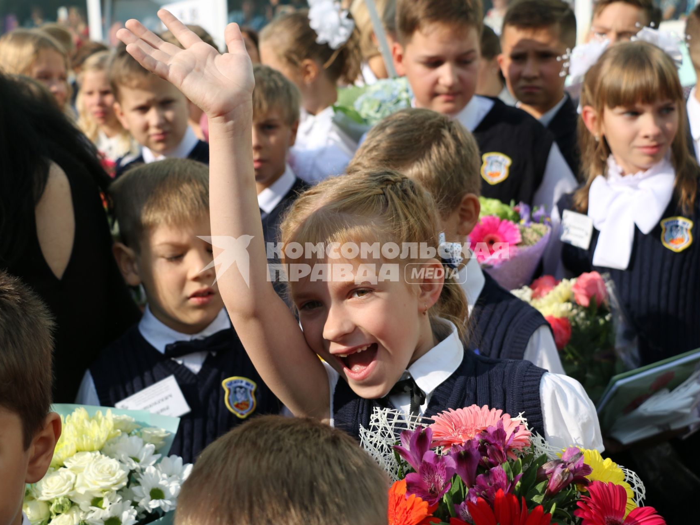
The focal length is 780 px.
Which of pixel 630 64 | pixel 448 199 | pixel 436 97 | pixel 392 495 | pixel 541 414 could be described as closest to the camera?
pixel 392 495

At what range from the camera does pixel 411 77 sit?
12.8 ft

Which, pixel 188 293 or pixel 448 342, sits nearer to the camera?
pixel 448 342

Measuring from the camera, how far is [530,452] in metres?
1.57

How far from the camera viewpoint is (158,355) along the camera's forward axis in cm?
264

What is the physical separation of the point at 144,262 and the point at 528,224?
5.03 feet

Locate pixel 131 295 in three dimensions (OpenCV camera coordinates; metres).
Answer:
(-0.83, 0.12, 2.95)

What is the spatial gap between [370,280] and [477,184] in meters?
1.05

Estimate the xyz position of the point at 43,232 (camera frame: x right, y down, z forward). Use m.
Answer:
(-0.96, -0.09, 2.42)

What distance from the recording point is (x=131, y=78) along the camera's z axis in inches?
164

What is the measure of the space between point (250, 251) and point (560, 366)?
1.20 meters

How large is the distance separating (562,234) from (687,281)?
55cm

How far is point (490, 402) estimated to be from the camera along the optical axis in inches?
72.1

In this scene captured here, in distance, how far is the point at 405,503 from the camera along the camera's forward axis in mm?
1396

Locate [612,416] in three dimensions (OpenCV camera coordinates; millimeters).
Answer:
(858, 503, 2537)

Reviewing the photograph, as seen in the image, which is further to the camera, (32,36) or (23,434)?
(32,36)

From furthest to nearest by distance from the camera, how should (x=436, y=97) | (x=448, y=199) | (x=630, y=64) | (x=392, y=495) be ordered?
(x=436, y=97), (x=630, y=64), (x=448, y=199), (x=392, y=495)

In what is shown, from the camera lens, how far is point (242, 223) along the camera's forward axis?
163cm

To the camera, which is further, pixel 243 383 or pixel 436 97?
pixel 436 97

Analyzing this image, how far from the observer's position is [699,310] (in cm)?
313

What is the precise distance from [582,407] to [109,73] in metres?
3.53

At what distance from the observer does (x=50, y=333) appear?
185cm

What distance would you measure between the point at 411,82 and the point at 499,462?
277 centimetres
